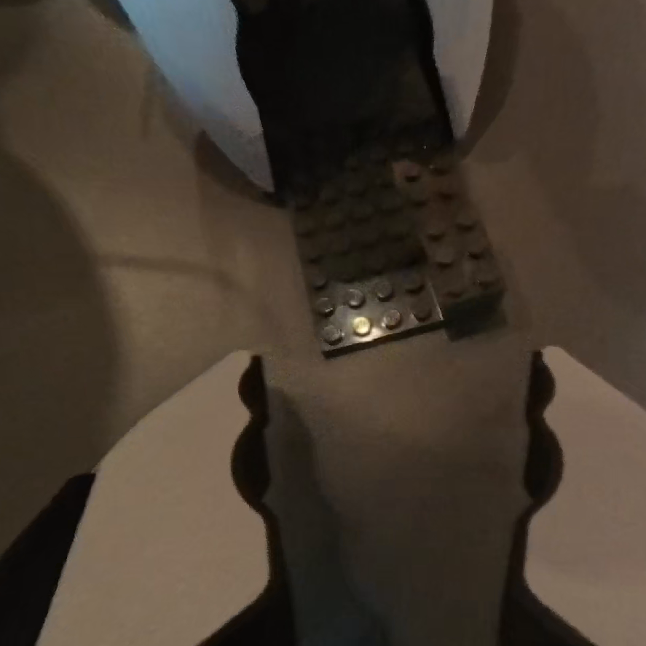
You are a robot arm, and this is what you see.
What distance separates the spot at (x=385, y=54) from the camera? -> About 7.4 inches.
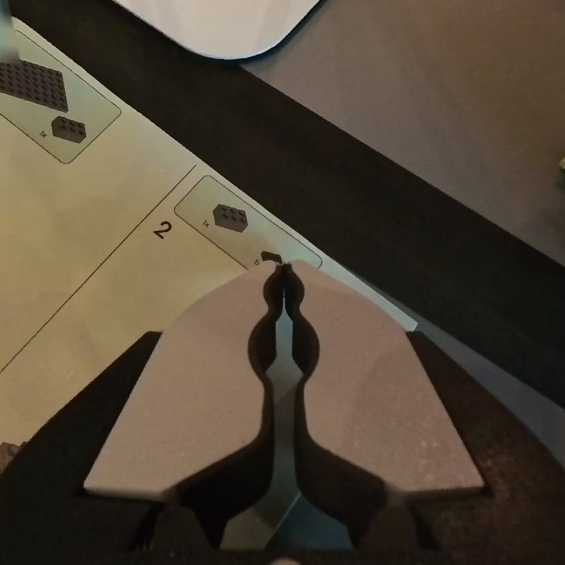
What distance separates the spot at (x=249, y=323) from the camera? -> About 3.9 inches.
